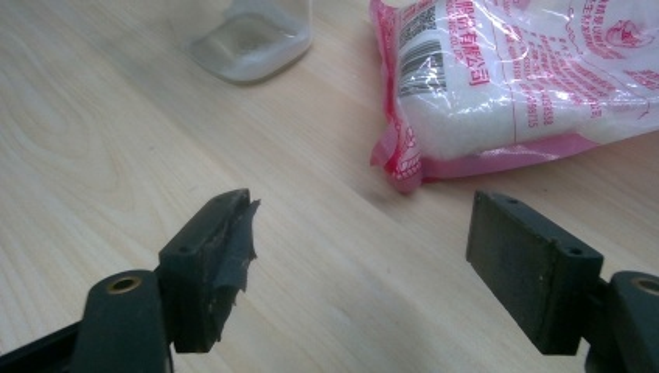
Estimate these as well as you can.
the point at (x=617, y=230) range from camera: 157 mm
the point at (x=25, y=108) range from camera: 190 mm
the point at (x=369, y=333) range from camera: 131 mm
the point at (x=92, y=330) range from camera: 53 mm
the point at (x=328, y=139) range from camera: 183 mm
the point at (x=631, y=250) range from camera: 152 mm
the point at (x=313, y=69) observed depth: 214 mm
